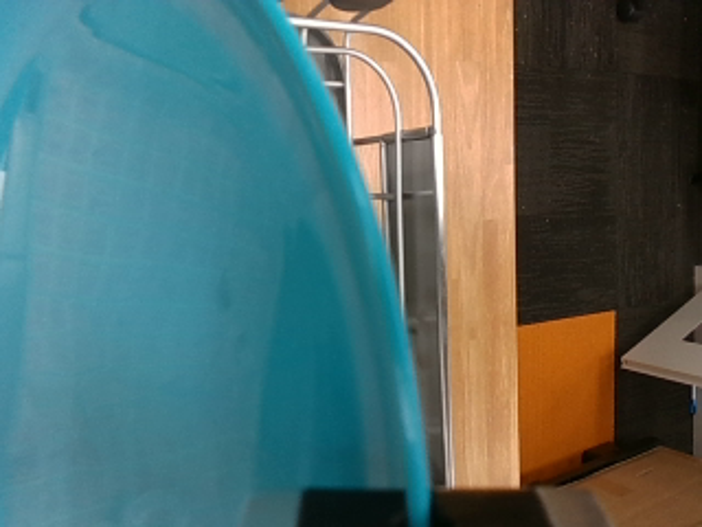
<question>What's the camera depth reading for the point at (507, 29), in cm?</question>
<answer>56.4 centimeters</answer>
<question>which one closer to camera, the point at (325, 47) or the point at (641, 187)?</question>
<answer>The point at (325, 47)</answer>
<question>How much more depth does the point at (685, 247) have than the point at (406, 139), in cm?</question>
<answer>152.5 centimeters</answer>
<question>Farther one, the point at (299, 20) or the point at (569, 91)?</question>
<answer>The point at (569, 91)</answer>
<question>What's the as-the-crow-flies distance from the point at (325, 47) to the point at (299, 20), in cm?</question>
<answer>9.4 centimeters</answer>
